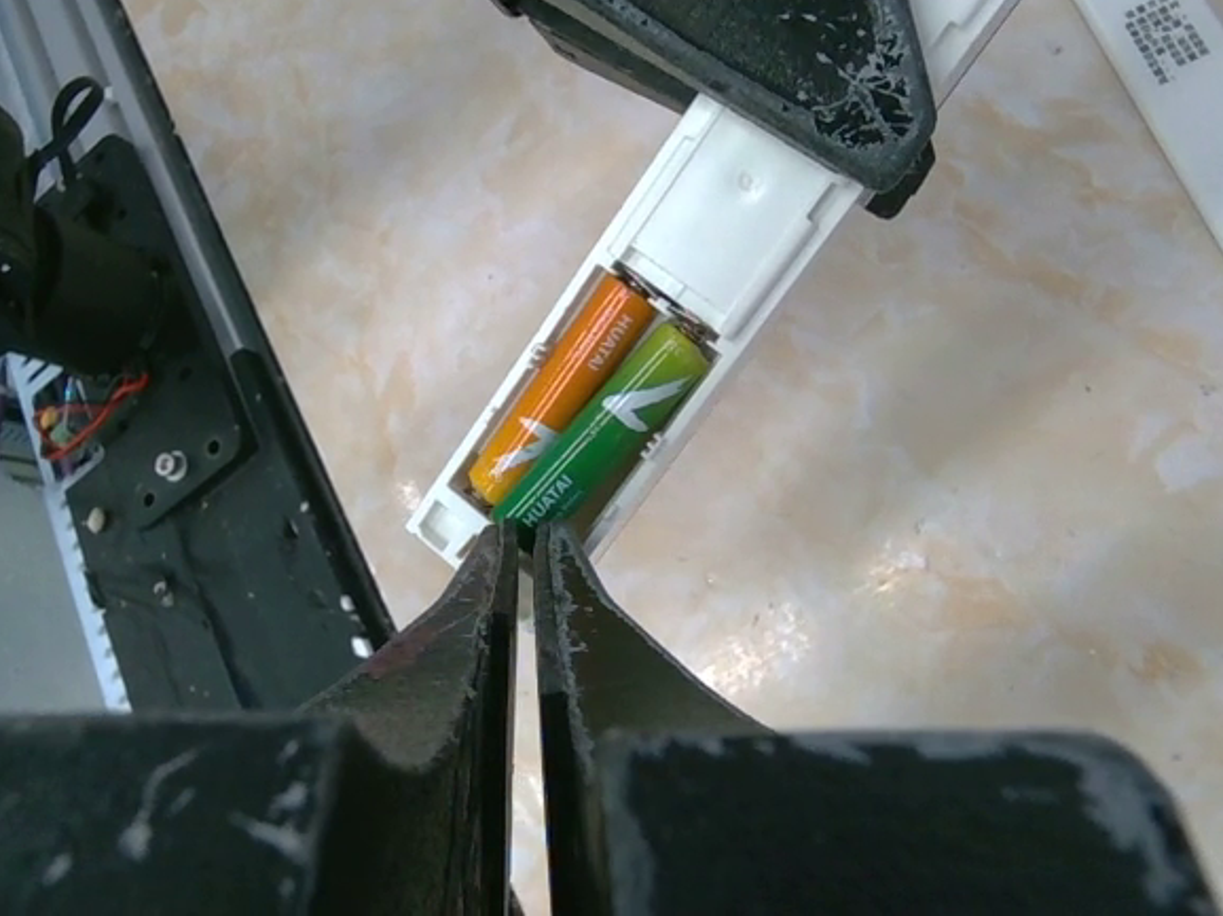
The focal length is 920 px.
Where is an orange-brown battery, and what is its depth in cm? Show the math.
Position in the image: (612, 318)
Endpoints: (479, 497), (634, 290)
Span in pixels = √((634 - 479)² + (497 - 290)²) = 259 px
True span ≈ 4.2 cm
Distance from the camera = focal length × true span / span in pixels = 920 × 4.2 / 259 = 14.9 cm
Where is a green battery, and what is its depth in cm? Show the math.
Position in the image: (625, 413)
Endpoints: (578, 416), (629, 461)
Span in pixels = √((629 - 578)² + (461 - 416)²) = 68 px
True span ≈ 1.1 cm
Distance from the camera = focal length × true span / span in pixels = 920 × 1.1 / 68 = 14.9 cm
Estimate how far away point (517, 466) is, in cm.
14.8
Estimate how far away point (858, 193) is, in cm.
13.0
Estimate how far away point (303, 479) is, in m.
0.38
